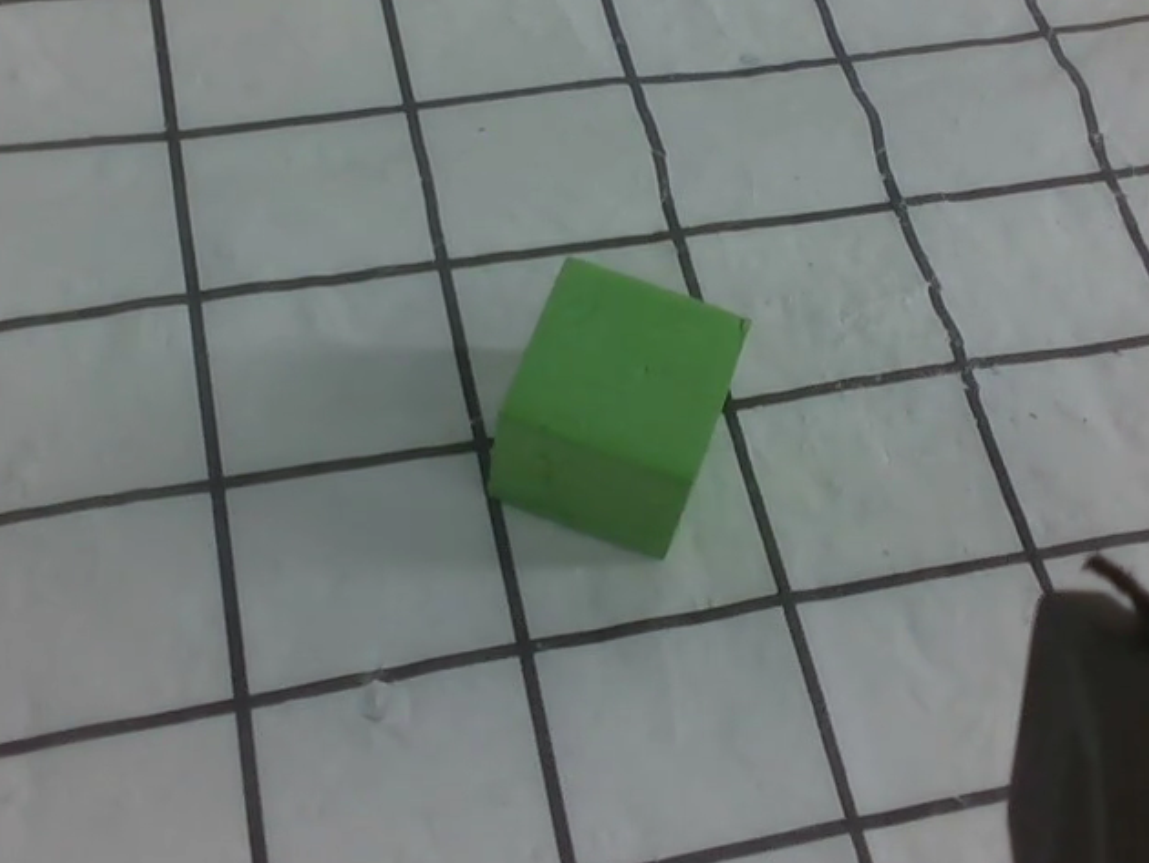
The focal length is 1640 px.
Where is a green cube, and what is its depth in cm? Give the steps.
Location: (617, 404)
Edge pixels: (570, 527), (658, 285)
Span in pixels = √((658 − 570)² + (527 − 285)²) = 258 px
Actual span ≈ 4.6 cm
Distance from the camera = focal length × actual span / span in pixels = 1640 × 4.6 / 258 = 29.2 cm
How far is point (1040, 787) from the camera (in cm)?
11.0
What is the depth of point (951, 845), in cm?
27.4
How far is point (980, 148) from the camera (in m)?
0.353
